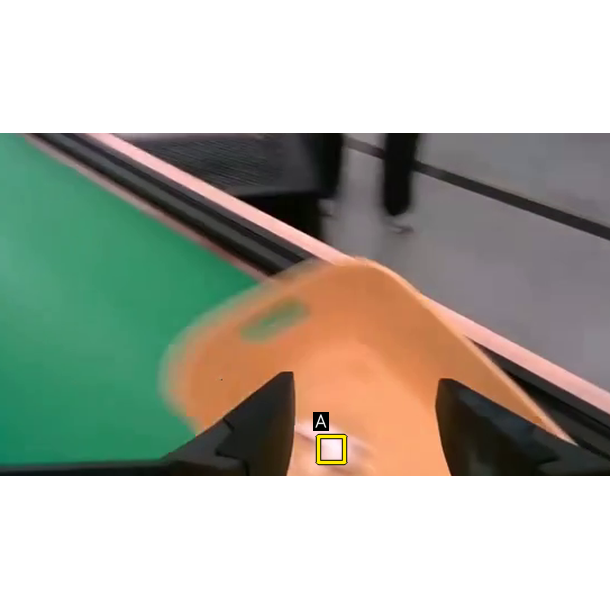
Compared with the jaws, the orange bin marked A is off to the left.
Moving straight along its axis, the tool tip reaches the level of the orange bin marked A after 4.7cm.
